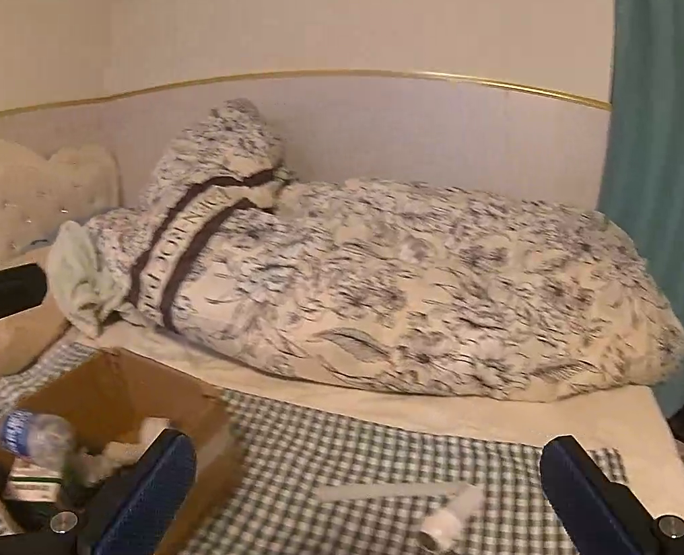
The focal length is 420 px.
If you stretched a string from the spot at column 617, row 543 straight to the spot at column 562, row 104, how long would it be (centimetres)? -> 131.2 cm or so.
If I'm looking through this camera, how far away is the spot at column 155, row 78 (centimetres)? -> 152.1 cm, roughly.
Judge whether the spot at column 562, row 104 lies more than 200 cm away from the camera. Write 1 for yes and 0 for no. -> 0
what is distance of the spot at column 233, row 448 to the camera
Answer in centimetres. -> Roughly 45.6 cm from the viewpoint.
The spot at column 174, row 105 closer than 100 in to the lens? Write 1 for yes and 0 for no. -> 1
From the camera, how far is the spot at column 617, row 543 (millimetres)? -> Somewhere near 58 mm.
